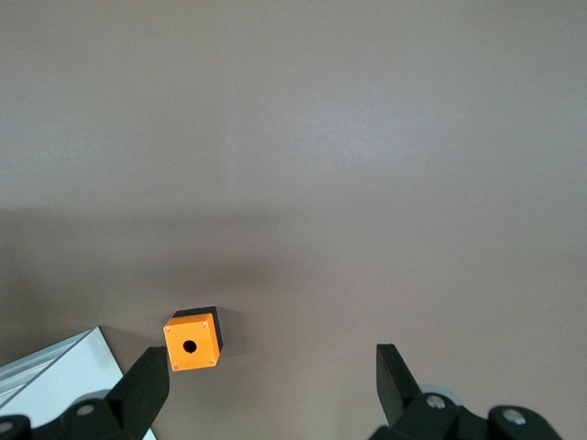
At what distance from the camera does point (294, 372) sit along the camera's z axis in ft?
2.077

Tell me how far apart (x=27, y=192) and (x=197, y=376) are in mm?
426

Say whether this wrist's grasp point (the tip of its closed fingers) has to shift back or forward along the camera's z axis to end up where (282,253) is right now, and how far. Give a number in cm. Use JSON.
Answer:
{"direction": "forward", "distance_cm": 43.6}

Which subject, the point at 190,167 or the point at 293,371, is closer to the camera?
the point at 190,167

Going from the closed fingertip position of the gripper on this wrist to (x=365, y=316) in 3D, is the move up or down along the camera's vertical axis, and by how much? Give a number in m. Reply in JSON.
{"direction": "down", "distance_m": 0.106}

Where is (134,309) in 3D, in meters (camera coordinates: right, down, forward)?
(-0.281, 0.153, 0.615)

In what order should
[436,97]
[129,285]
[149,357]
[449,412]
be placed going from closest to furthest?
1. [449,412]
2. [149,357]
3. [436,97]
4. [129,285]

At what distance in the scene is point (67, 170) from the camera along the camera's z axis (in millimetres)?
579

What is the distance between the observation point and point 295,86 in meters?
0.558

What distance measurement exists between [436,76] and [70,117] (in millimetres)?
587

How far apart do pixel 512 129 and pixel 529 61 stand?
10.5cm

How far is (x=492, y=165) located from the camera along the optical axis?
0.577 meters

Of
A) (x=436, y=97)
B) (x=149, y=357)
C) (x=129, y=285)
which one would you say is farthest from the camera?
(x=129, y=285)

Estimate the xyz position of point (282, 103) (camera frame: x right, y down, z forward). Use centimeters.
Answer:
(-2.0, -18.8, 56.2)

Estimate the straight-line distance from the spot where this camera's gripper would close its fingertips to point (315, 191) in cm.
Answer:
43.6

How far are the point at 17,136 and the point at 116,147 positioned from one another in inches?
6.34

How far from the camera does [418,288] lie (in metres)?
0.609

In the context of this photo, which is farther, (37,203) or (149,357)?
(37,203)

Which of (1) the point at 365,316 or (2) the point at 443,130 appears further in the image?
(1) the point at 365,316

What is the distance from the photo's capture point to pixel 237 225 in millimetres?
592

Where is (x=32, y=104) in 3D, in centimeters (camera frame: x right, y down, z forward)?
(-42.1, -18.8, 56.2)

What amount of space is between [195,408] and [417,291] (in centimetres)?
45.2

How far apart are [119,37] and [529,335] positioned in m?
0.846

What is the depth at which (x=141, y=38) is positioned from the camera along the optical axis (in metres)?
0.547

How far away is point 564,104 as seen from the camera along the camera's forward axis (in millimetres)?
562

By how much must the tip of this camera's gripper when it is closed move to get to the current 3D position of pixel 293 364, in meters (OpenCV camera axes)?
(0.008, 0.195, 0.467)

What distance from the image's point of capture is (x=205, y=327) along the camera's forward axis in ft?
1.823
